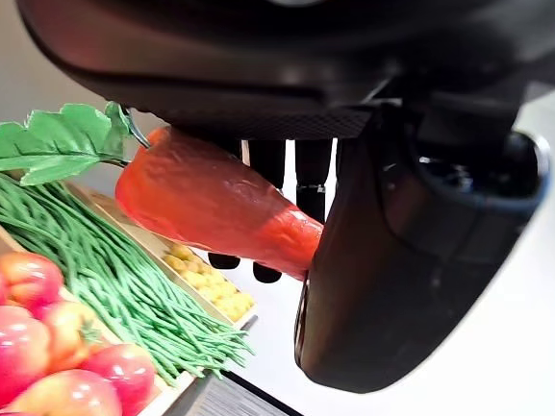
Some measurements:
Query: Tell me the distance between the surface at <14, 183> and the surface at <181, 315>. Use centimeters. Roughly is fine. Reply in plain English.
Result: A string stretched from the surface at <14, 183> to the surface at <181, 315> would measure 35 cm.
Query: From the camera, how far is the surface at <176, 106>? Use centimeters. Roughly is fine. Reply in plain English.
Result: From where the picture was taken, the surface at <176, 106> is about 6 cm away.
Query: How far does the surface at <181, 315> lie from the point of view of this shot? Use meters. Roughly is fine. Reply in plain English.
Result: Measured from the camera, the surface at <181, 315> is 0.51 m away.
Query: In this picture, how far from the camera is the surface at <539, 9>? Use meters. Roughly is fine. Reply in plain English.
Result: The surface at <539, 9> is at a depth of 0.04 m.
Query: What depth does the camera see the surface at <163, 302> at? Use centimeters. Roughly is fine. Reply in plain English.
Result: From the lens, the surface at <163, 302> is about 49 cm away.
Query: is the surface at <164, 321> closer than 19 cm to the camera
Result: No.
